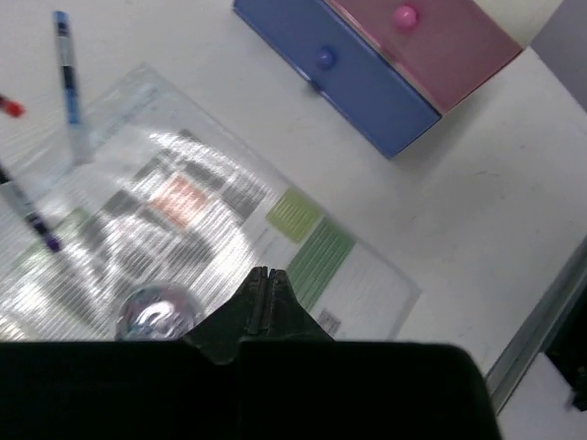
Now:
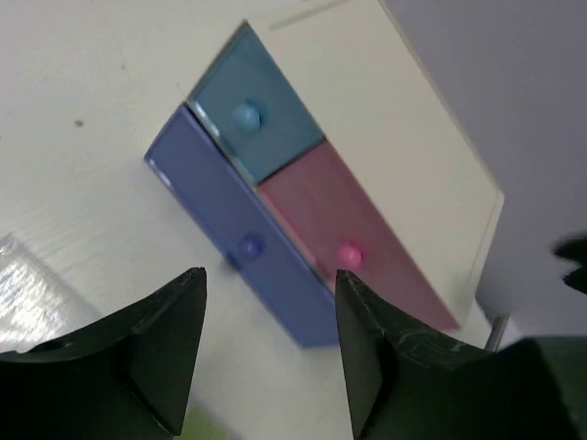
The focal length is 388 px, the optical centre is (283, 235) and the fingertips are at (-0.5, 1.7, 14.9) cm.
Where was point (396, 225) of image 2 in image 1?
out of view
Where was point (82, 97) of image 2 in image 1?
out of view
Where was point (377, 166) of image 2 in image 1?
out of view
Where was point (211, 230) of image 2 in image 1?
[292, 58]
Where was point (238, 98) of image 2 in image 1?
out of view
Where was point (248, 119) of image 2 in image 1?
out of view
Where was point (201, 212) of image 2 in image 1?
[281, 41]
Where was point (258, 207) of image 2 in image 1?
[326, 9]
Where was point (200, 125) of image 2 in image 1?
out of view
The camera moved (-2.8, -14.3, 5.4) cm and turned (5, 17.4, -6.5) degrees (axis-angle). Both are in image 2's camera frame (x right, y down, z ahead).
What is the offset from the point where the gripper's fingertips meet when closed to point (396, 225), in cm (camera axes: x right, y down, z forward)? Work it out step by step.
Same point in image 1: out of view, so can't triangulate
Estimated depth ≈ 24.0 cm
Right of the camera = (x - centre x) · depth / focal length = (396 - 283) · 24.0 / 388 = 7.0 cm
Down from the camera = (y - centre y) · depth / focal length = (225 - 235) · 24.0 / 388 = -0.6 cm
Offset = (right, down, depth) - fingertips = (7.0, -0.6, 24.0) - (-0.5, 1.7, 14.9) = (7.5, -2.3, 9.1) cm
Would closing now pinch that exact spot? no
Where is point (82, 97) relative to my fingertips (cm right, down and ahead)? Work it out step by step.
Same point in image 1: out of view, so can't triangulate
Estimated depth ≈ 30.5 cm
Right of the camera ≈ -16.0 cm
Down from the camera ≈ -10.9 cm
Offset = (right, down, depth) - fingertips = (-16.0, -10.9, 30.5) - (-0.5, 1.7, 14.9) = (-15.5, -12.6, 15.6) cm
Would closing now pinch that exact spot? no
